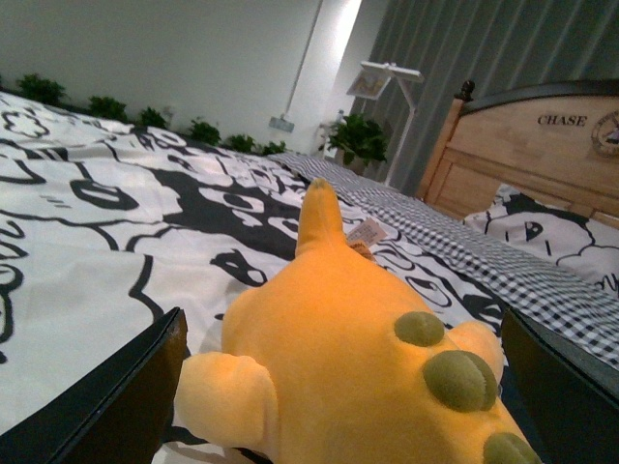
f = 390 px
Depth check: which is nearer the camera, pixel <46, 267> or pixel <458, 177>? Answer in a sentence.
Of pixel <458, 177> and pixel <46, 267>, the one nearer the lens is pixel <46, 267>.

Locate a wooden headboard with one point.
<513, 156>

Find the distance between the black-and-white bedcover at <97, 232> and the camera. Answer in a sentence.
Along the camera's viewing axis, the black-and-white bedcover at <97, 232> is 40.7 cm out.

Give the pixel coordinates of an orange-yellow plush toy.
<330, 386>

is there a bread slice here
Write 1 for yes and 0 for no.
0

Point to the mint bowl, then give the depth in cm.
I don't see the mint bowl anywhere in the frame.

